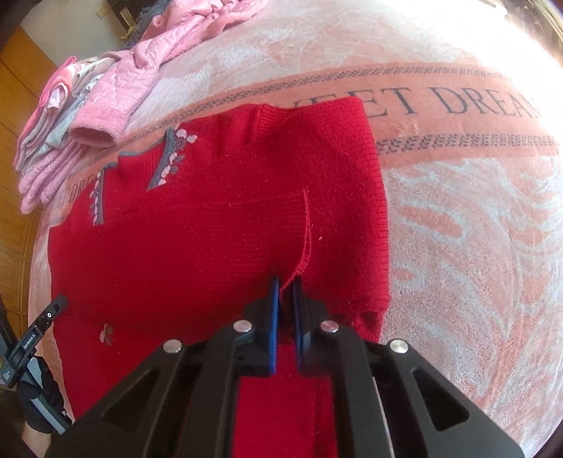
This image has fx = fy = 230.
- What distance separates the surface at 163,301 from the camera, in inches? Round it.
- The camera is 5 in from the surface at 163,301.
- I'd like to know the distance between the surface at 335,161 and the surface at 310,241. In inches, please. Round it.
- Somewhere around 2 in.
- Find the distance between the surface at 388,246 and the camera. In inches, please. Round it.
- Close to 5 in.
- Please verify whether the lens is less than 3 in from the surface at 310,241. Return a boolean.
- false
